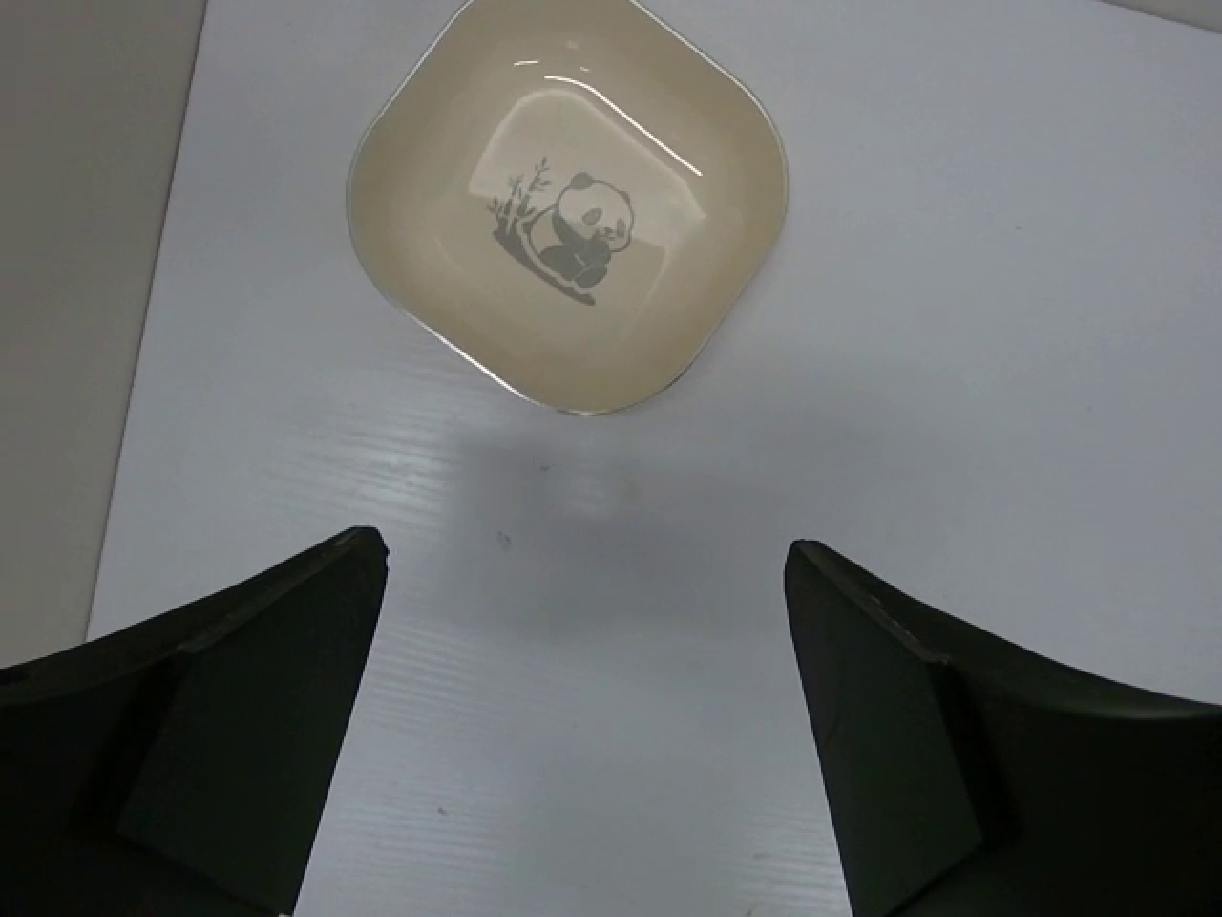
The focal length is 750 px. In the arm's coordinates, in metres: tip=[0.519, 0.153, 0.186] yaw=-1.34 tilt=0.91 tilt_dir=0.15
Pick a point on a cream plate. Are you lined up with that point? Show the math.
Cream plate: pixel (568, 201)
Going straight down, the gripper lands at: (557, 515)
Error right in the picture ≈ 0.002 m
Error up in the picture ≈ 0.128 m
Picture right, in the arm's axes = (cos(yaw), sin(yaw)) = (cos(-1.34), sin(-1.34)) = (0.229, -0.973)
Picture up, in the arm's axes = (-sin(yaw), cos(yaw)) = (0.973, 0.229)
Move = error right × picture right + error up × picture up = 0.002 × (0.229, -0.973) + 0.128 × (0.973, 0.229) = (0.125, 0.027) m
New position = tip + move = (0.519, 0.153) + (0.125, 0.027) = (0.644, 0.180) m
Distance to move = √(0.125² + 0.027²) = 0.128 m
Lined up (within 0.02 m)? 0.128 ≥ 0.02, so no
